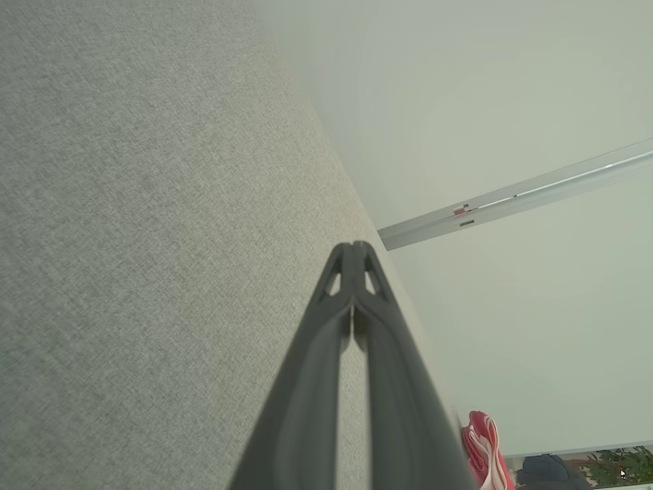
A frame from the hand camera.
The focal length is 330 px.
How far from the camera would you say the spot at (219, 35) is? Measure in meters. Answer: 0.290
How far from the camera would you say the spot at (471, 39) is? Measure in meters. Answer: 0.594
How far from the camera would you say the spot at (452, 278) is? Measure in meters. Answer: 0.895
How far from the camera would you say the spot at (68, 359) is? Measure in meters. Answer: 0.141
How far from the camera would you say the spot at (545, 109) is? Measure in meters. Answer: 0.621
